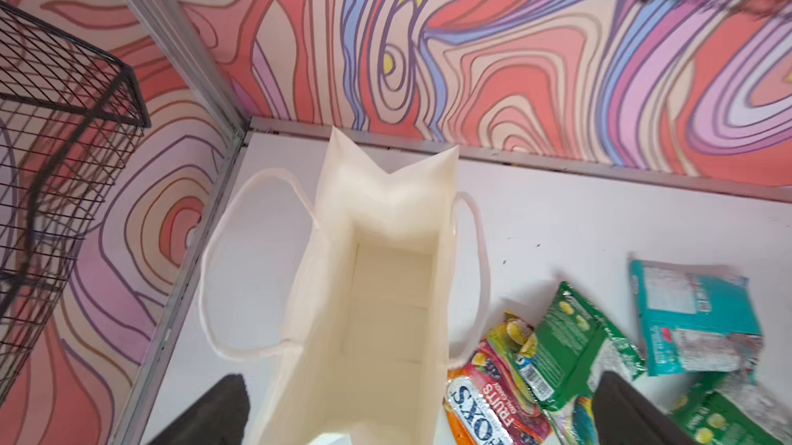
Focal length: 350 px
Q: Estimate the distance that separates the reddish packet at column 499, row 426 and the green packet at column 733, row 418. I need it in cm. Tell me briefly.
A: Estimated: 26.2 cm.
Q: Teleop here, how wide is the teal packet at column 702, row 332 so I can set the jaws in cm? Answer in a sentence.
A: It measures about 14.2 cm.
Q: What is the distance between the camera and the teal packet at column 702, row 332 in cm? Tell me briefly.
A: 43.4 cm, roughly.
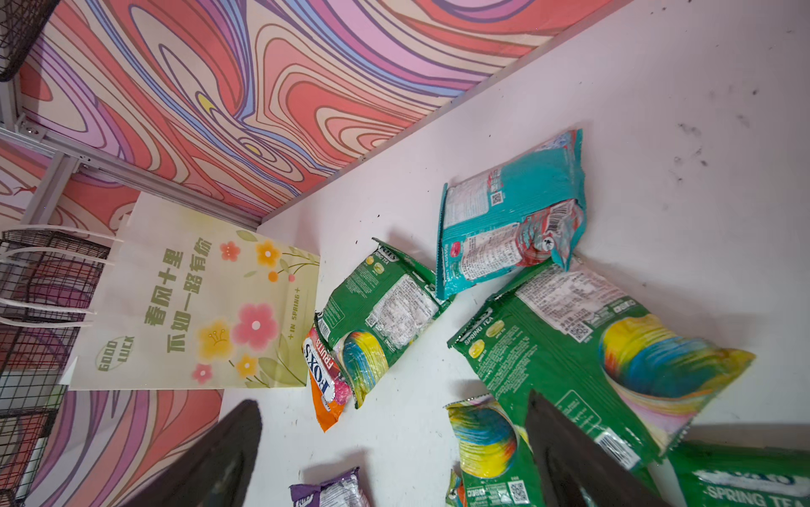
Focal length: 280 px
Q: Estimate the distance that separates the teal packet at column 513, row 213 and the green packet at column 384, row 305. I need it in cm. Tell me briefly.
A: Estimated: 16.8 cm.
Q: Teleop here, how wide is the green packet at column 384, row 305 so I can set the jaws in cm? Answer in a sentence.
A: It measures about 14.5 cm.
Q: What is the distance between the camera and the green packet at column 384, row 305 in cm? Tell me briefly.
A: 33.4 cm, roughly.
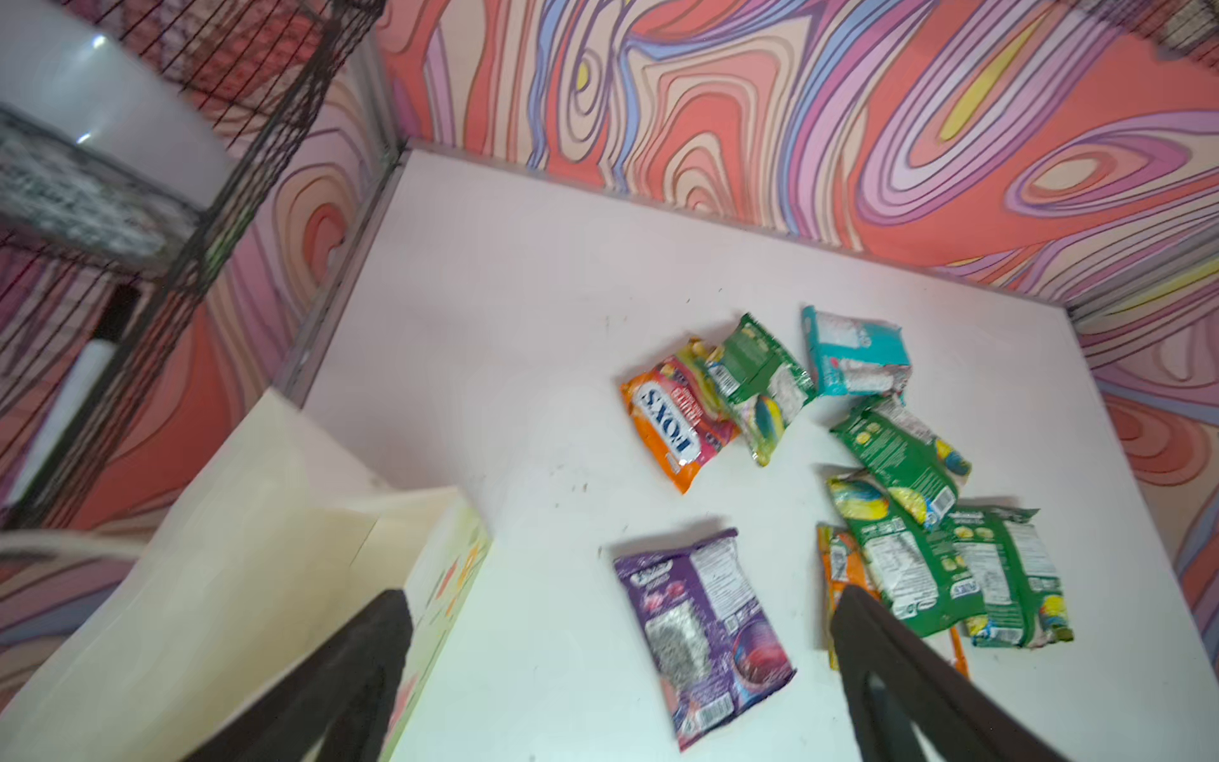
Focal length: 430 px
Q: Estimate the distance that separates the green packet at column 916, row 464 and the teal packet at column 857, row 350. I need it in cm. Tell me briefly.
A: Estimated: 15.2 cm.
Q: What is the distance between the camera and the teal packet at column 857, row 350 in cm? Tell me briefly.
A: 57.9 cm, roughly.
